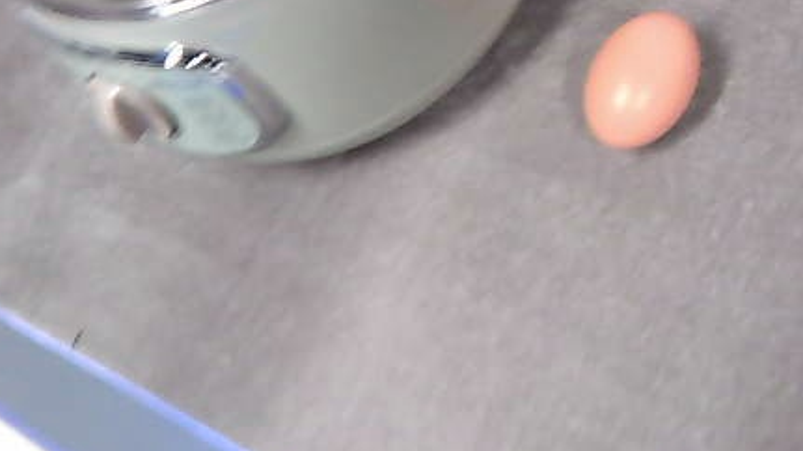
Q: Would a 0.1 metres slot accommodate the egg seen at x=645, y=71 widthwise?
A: Yes
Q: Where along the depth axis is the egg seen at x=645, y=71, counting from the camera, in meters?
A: 0.338
